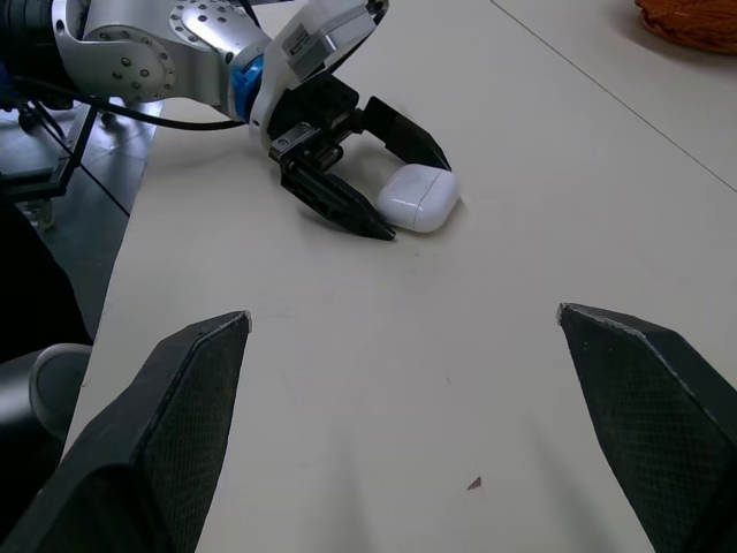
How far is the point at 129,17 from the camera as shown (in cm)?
27.6

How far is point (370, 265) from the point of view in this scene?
0.27 meters

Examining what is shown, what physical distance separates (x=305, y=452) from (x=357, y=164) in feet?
0.69

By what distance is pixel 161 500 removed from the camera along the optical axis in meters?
0.06

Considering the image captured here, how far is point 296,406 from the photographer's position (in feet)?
0.68

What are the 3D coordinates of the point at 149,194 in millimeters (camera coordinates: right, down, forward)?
(-159, -60, 322)

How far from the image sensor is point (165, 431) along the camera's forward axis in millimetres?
62

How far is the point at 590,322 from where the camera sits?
0.09 m

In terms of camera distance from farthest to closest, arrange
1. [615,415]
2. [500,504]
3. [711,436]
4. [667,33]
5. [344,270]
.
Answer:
[667,33]
[344,270]
[500,504]
[615,415]
[711,436]

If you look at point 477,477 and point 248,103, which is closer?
point 477,477

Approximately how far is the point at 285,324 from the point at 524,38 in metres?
0.41

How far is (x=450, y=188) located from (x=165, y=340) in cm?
23.2

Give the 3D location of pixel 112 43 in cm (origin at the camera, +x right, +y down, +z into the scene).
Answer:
(-16.1, -14.6, 27.8)

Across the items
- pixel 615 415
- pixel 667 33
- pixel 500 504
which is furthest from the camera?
pixel 667 33

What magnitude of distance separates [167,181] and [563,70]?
1.184 ft

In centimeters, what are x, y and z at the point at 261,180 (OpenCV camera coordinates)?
(-7.8, -7.0, 32.3)

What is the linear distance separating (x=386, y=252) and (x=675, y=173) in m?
0.21

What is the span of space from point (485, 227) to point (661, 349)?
21.3 cm

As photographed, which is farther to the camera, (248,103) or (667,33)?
(667,33)

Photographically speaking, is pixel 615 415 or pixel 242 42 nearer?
pixel 615 415

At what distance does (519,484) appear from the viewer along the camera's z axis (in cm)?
17.6

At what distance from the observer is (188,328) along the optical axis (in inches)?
3.32

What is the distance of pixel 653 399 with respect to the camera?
7.0cm
